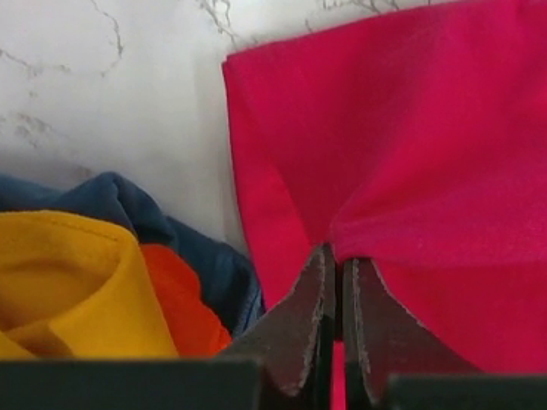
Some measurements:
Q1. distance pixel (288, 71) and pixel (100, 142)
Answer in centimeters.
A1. roughly 7.9 cm

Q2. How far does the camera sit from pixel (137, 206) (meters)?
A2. roughly 0.214 m

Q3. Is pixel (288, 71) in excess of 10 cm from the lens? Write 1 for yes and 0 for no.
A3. 1

